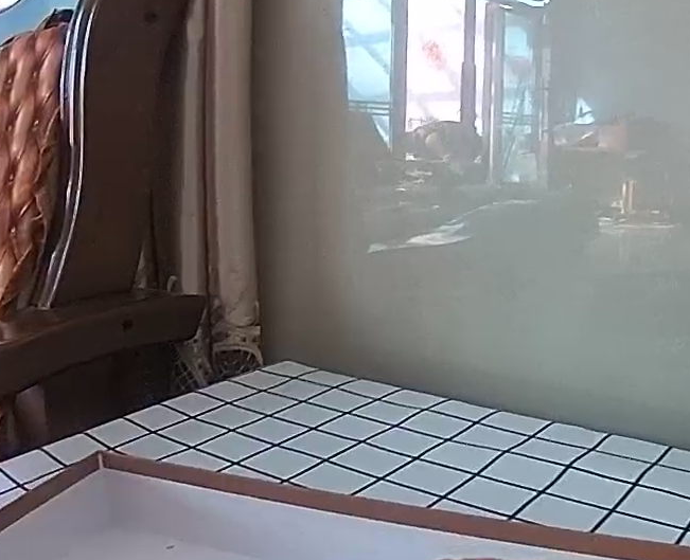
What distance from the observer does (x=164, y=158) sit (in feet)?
2.627

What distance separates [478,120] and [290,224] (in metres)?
0.235

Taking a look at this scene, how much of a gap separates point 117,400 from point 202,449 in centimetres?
21.3

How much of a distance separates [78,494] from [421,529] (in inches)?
7.64

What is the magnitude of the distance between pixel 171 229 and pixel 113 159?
0.107 m

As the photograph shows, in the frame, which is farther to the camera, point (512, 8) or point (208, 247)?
point (208, 247)

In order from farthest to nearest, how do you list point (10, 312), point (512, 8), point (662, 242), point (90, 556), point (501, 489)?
point (10, 312) > point (512, 8) > point (662, 242) > point (501, 489) > point (90, 556)

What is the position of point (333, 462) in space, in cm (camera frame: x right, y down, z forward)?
(-0.9, 12.3, 53.0)

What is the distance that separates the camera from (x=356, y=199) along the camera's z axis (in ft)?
2.441

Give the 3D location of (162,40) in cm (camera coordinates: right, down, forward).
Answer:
(-18.8, -24.3, 76.4)

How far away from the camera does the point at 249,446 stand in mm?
564

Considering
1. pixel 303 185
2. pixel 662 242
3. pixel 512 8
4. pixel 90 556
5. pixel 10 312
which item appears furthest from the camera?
pixel 303 185

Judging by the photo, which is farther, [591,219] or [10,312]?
[10,312]

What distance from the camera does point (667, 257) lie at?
1.828 ft

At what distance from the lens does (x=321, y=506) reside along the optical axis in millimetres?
376

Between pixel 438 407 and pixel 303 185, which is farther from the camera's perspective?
pixel 303 185

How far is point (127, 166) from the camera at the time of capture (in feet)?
2.468

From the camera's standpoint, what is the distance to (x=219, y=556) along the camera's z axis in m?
0.399

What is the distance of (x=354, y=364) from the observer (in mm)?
767

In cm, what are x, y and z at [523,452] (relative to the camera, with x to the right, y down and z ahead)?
(12.3, 11.9, 53.2)

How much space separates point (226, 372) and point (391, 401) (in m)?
0.235

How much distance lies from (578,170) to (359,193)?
21.9 centimetres

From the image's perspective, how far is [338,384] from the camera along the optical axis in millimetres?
694
